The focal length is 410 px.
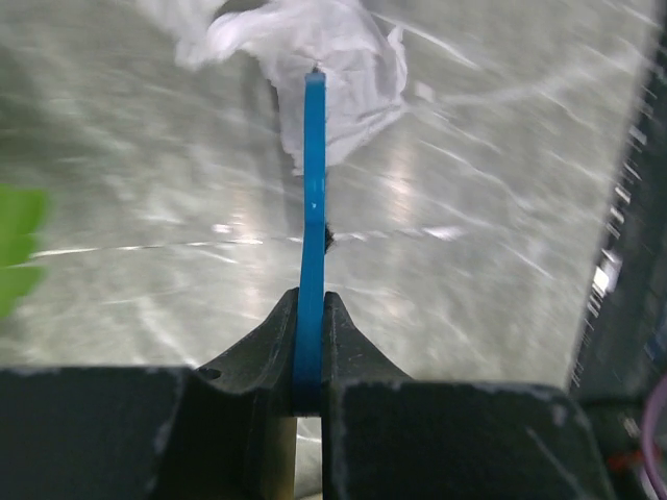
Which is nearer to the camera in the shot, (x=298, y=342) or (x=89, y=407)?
(x=89, y=407)

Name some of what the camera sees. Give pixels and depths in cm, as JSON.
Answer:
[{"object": "brush", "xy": [313, 188], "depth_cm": 14.2}, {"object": "scrap", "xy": [323, 57], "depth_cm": 21.2}]

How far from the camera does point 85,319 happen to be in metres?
0.258

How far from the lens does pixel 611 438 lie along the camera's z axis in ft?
1.104

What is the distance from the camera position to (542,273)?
0.283 metres

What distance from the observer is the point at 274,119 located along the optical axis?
0.226m

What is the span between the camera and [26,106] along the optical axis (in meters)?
0.211

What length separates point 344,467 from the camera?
0.102ft

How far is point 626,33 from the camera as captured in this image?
230 mm

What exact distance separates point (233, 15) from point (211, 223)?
11.2cm

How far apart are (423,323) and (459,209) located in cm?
8.4

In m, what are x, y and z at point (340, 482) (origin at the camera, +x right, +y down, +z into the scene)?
(0.001, 0.017, 0.030)

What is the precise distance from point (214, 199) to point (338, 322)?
0.158 metres

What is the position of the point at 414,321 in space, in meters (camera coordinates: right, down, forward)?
(0.058, 0.048, 0.286)

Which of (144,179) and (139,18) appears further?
(144,179)

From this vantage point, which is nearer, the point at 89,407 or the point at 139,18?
the point at 89,407

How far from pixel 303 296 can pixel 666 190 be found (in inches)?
10.95

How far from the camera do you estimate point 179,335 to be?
27.0cm
